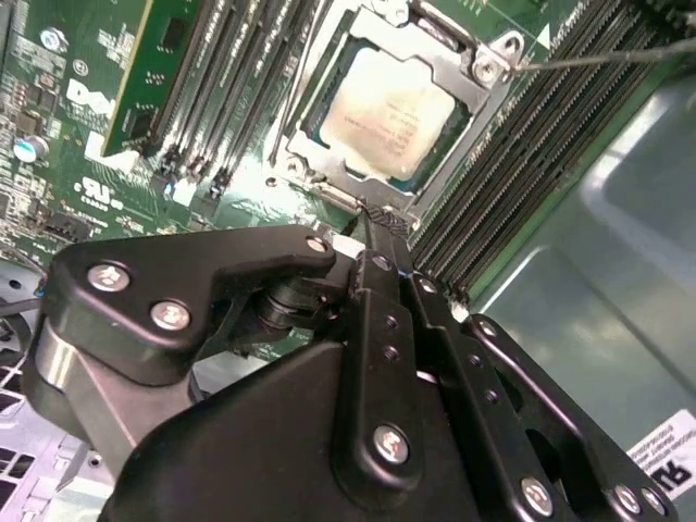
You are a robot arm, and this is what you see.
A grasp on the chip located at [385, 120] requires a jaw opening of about 4 cm.
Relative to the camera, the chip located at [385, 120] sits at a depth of 17 cm.
